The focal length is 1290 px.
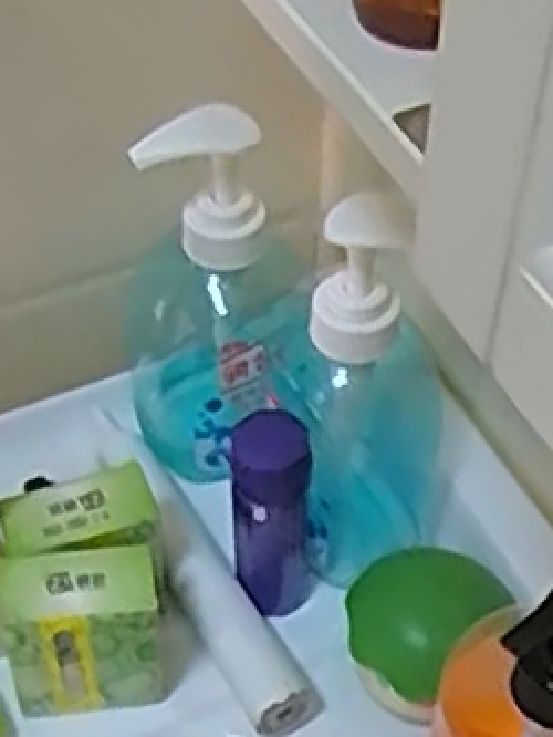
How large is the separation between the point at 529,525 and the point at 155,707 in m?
0.18

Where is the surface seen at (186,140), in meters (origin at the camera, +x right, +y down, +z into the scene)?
(-0.034, -0.087, 0.500)

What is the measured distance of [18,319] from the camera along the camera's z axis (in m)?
0.65

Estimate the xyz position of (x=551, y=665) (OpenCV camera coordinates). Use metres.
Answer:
(0.089, 0.096, 0.415)

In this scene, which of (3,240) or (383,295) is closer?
(383,295)

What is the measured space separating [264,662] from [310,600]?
0.04 meters

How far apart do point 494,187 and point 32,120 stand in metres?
0.45

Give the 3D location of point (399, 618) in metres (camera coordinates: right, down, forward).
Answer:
(0.050, 0.102, 0.522)

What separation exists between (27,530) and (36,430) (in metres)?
0.13

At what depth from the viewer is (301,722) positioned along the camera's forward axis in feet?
1.75

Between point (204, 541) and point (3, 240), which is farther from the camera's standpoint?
point (3, 240)

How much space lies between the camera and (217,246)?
1.752 feet

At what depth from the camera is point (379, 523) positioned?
0.60m

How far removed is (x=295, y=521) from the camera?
552 millimetres

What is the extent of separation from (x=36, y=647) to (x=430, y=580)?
0.523ft

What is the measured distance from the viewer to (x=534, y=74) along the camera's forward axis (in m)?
0.22

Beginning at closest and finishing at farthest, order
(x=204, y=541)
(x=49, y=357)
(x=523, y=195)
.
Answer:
(x=523, y=195) < (x=204, y=541) < (x=49, y=357)

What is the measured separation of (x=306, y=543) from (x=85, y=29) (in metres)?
0.26

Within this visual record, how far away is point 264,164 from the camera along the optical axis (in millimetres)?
672

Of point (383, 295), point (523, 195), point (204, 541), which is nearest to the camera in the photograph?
point (523, 195)

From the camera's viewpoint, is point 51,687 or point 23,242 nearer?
point 51,687

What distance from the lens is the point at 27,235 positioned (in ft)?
2.29

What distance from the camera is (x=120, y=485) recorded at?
517 mm
